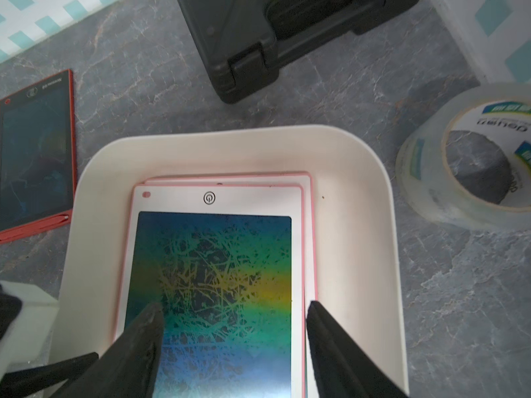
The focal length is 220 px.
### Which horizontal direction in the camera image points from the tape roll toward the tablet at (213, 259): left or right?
left

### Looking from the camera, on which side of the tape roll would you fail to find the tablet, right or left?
right

